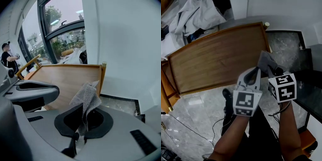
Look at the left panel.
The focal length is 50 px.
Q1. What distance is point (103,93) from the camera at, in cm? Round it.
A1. about 70cm

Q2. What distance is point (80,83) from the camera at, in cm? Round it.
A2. about 21cm

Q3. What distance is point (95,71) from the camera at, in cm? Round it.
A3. about 24cm

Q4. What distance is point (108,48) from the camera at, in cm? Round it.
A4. about 29cm

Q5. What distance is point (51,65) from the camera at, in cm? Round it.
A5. about 40cm

